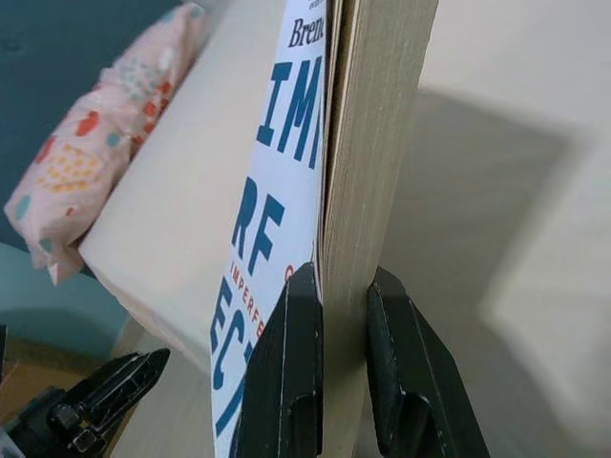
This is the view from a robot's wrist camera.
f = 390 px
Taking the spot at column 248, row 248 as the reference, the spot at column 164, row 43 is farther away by 665mm.
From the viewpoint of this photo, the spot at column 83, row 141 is 780mm away.
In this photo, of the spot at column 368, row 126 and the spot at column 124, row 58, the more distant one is the spot at column 124, row 58.
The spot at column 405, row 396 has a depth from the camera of 67mm.
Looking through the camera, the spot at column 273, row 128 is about 173mm away.
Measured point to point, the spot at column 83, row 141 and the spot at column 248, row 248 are 758mm apart.
